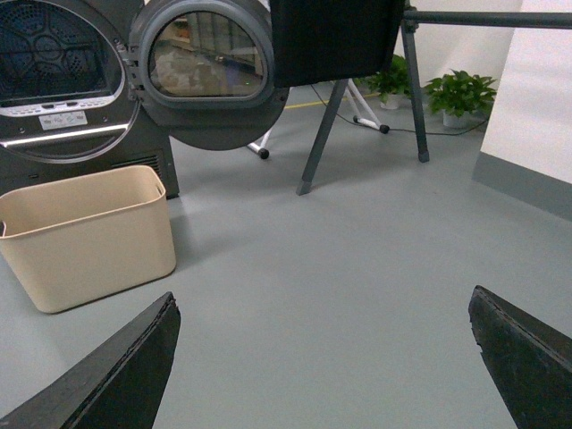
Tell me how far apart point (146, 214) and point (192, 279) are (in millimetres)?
217

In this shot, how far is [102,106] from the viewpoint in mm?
1019

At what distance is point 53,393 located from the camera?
6.5 centimetres

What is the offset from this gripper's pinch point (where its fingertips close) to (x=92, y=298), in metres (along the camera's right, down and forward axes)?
(-0.496, 0.179, 0.790)

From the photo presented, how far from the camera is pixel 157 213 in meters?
0.893

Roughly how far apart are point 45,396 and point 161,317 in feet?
0.093

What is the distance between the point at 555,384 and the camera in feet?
0.234

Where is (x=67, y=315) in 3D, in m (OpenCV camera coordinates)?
(-0.527, 0.233, 0.849)

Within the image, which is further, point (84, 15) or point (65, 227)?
point (84, 15)

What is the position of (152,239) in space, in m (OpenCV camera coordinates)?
(-0.344, 0.054, 0.912)

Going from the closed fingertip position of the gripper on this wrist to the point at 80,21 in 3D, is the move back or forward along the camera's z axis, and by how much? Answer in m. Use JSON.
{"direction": "forward", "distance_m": 0.855}

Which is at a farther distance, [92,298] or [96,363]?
[92,298]

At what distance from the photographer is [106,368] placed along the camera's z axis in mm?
70

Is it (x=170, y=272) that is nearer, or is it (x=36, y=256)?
(x=36, y=256)

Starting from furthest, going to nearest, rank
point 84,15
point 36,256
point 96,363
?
1. point 84,15
2. point 36,256
3. point 96,363

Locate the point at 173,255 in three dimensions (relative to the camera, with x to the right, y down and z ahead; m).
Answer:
(-0.307, 0.099, 0.972)

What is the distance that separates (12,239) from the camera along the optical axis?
0.744m

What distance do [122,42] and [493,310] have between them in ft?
3.702

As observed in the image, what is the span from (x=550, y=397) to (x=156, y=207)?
898mm

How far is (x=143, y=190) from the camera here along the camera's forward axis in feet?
3.453

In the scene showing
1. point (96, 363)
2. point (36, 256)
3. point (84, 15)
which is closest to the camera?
point (96, 363)

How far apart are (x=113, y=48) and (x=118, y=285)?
640mm

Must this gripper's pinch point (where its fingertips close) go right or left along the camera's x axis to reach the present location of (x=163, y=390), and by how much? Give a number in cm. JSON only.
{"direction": "left", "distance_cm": 4.0}

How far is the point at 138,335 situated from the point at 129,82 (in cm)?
110.4

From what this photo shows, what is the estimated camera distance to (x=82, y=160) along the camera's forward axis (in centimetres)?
104.1

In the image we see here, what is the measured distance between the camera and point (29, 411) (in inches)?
2.42

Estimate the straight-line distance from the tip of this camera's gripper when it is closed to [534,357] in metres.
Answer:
0.052
